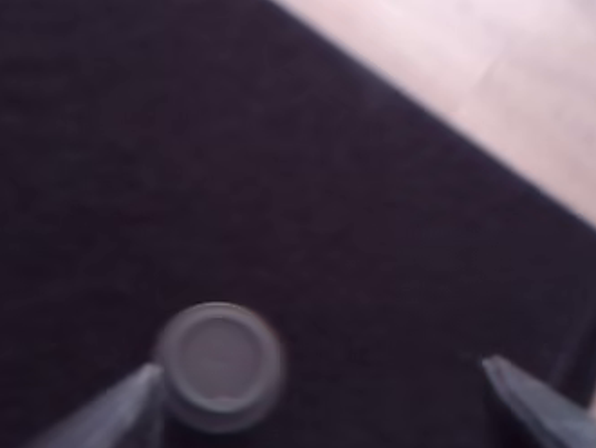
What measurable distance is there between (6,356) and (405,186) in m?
0.158

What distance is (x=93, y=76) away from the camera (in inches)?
12.05

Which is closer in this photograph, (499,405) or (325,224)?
(499,405)

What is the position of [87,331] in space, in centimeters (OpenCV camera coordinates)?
(-6.8, 3.5, 26.5)

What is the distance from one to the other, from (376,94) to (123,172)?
11.0 cm

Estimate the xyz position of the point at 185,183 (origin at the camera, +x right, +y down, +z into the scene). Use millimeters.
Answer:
(-41, -15, 296)

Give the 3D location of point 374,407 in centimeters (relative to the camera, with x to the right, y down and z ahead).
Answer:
(2.6, 6.2, 27.8)

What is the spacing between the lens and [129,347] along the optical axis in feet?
0.873

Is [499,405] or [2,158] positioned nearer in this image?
[499,405]

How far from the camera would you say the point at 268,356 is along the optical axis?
9.27 inches

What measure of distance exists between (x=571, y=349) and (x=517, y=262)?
0.037 m

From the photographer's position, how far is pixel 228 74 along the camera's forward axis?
12.67 inches

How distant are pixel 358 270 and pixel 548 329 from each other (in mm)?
75

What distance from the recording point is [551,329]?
0.307 meters

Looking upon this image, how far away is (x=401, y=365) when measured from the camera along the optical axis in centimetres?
28.6

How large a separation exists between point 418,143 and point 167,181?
0.340 ft

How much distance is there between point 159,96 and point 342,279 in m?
0.098

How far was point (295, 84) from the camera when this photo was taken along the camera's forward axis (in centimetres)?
32.8

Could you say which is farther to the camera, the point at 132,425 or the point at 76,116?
the point at 76,116

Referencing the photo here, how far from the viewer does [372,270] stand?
300 mm

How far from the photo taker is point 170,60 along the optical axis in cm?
31.8
